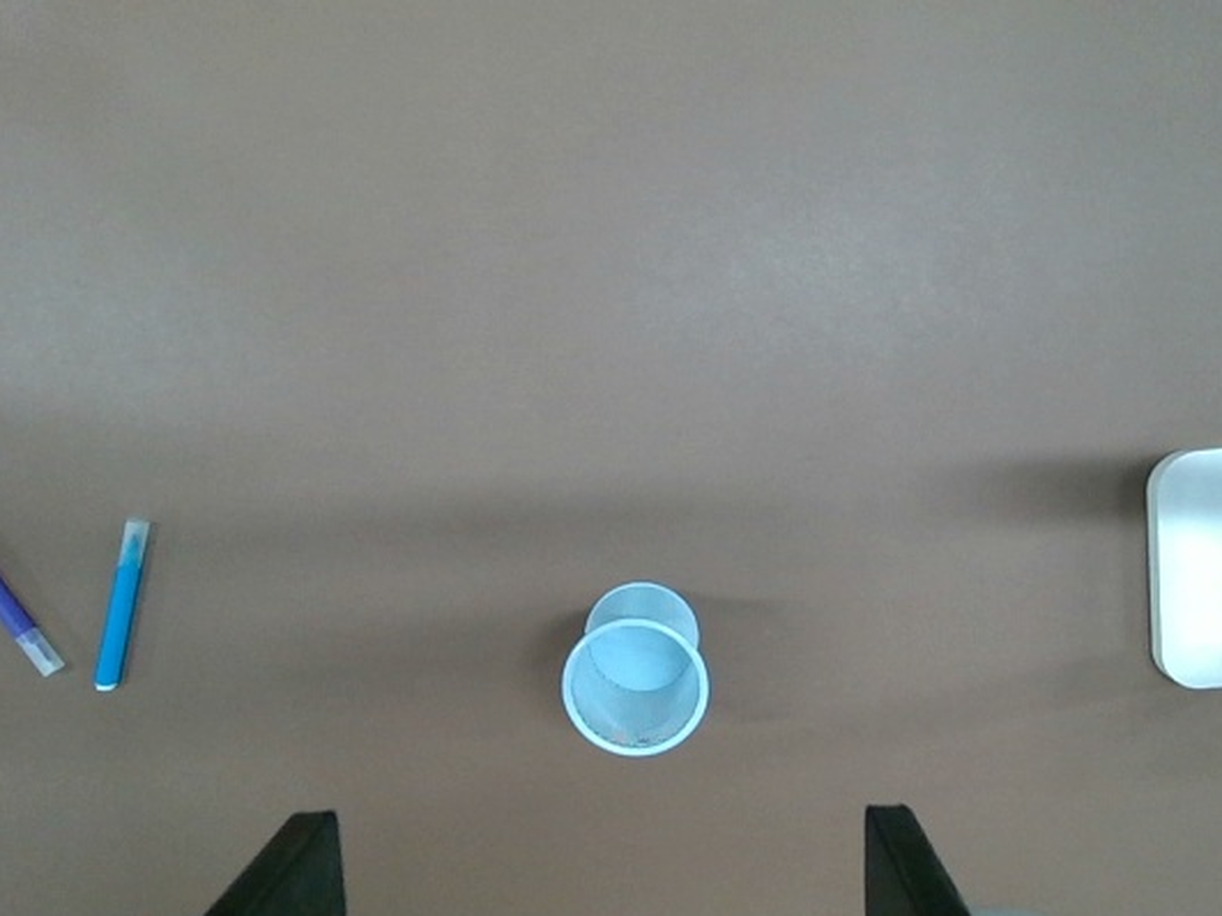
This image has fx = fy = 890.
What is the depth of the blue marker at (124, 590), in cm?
67.8
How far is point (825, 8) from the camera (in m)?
0.58
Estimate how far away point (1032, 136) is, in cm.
58.4
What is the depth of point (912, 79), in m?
0.58
